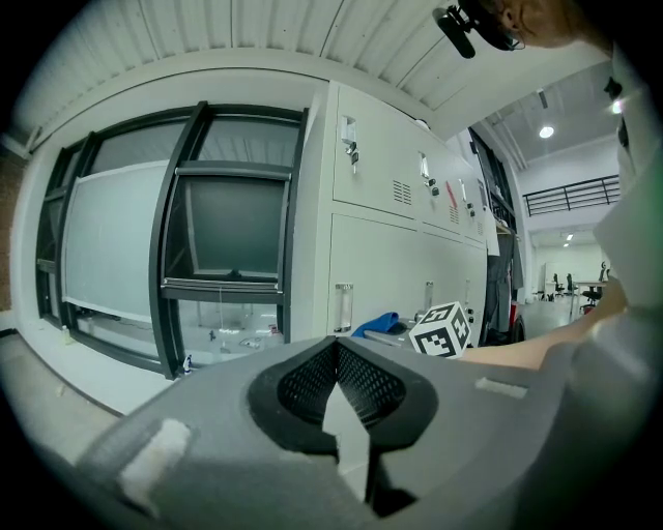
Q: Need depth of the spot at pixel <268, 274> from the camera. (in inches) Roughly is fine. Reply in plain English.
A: 41 in, roughly.
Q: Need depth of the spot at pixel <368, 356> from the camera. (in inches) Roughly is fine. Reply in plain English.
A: 3 in, roughly.
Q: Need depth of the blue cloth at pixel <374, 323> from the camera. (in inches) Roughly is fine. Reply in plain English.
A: 13 in, roughly.
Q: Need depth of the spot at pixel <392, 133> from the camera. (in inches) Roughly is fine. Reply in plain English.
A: 15 in, roughly.
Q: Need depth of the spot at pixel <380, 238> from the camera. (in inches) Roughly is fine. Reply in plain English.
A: 14 in, roughly.
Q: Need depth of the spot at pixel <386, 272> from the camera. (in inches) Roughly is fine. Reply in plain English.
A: 14 in, roughly.
